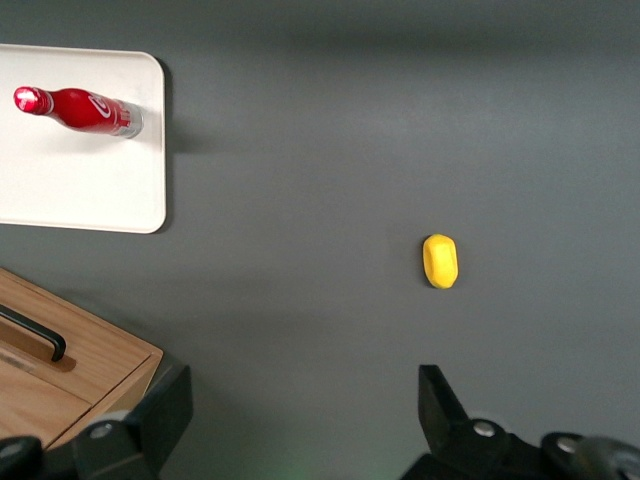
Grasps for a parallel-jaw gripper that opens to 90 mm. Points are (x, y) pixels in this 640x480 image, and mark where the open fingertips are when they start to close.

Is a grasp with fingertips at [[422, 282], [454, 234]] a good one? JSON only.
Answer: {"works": true}

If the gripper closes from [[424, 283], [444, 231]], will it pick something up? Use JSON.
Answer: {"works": true}

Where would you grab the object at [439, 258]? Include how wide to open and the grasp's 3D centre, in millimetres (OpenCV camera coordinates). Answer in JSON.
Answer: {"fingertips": [[417, 262], [460, 257]], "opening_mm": 64, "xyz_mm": [171, 29, 578]}

